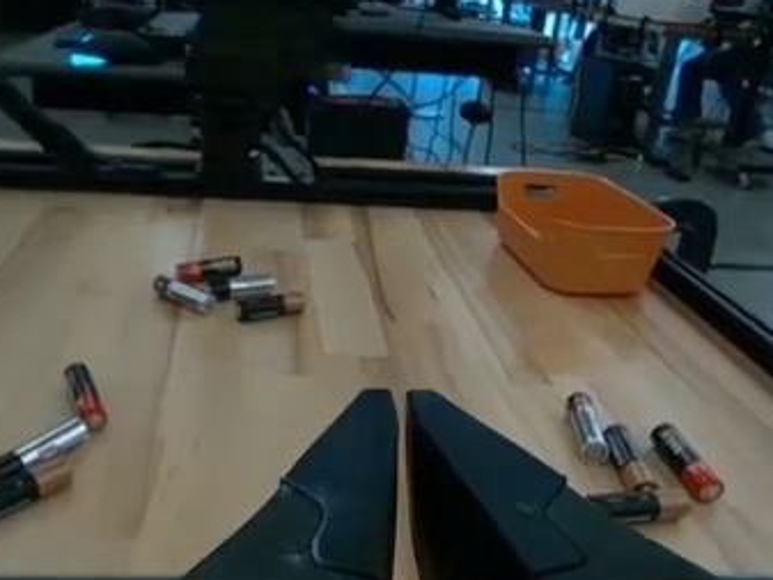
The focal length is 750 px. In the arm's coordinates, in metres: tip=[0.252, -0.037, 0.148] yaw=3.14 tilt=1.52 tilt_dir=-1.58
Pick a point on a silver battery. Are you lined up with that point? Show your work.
Silver battery: pixel (581, 409)
Spot straight below the gripper: below the picture
Error right in the picture ≈ 0.144 m
Error up in the picture ≈ 0.255 m
Picture right, in the arm's axes = (cos(yaw), sin(yaw)) = (cos(3.14), sin(3.14)) = (-1.000, 0.002)
Picture up, in the arm's axes = (-sin(yaw), cos(yaw)) = (-0.002, -1.000)
Move = error right · picture right + error up · picture up = 0.144 · (-1.000, 0.002) + 0.255 · (-0.002, -1.000) = (-0.145, -0.255) m
Goal = tip + move = (0.252, -0.037) + (-0.145, -0.255) = (0.107, -0.292) m
Length of the move = √((-0.145)² + (-0.255)²) = 0.293 m
Lined up (within 0.02 m)? 0.293 ≥ 0.02, so no
